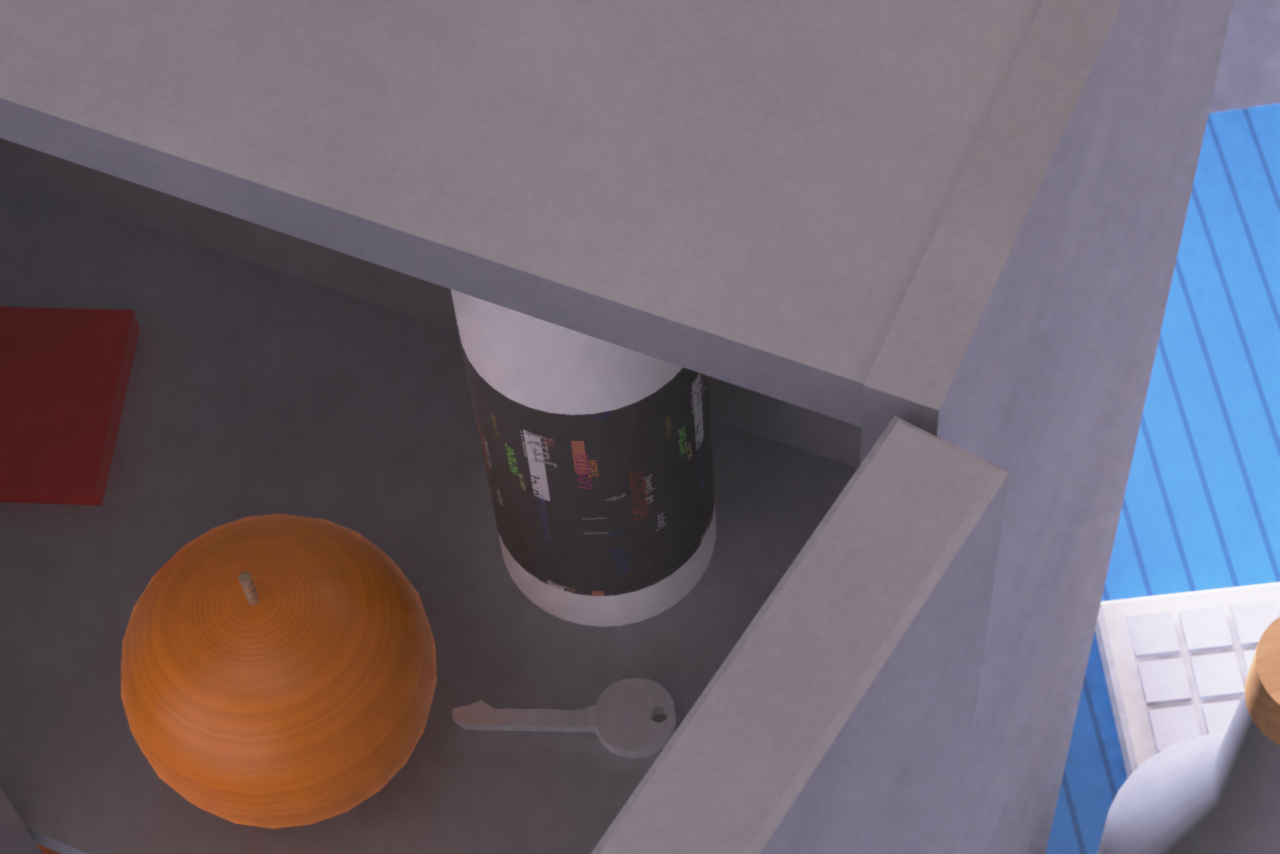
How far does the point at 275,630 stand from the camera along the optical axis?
515mm

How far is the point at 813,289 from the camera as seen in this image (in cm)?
27.5

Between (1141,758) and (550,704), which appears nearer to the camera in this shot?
(550,704)

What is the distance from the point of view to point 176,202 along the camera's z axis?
0.638 m

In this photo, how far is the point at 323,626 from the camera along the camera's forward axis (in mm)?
517

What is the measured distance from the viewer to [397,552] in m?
0.597

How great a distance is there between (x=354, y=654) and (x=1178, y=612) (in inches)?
18.05

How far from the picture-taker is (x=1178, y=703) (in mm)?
878

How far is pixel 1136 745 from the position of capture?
870 millimetres

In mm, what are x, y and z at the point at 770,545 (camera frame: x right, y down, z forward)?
(31, 28, 593)

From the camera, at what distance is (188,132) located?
29.2 centimetres

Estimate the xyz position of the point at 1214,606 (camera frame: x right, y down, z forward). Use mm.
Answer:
(209, 65, 899)

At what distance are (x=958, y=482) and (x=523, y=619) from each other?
33.3 cm

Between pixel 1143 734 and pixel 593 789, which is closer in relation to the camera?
pixel 593 789

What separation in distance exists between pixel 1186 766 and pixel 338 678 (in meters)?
0.242

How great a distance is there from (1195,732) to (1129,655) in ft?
0.124

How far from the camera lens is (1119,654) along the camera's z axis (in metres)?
0.890

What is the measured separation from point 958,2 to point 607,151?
0.155 ft

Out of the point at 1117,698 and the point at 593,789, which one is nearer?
the point at 593,789

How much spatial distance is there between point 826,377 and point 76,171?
1.371ft

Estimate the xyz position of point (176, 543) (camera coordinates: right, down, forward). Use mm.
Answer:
(-113, 28, 601)
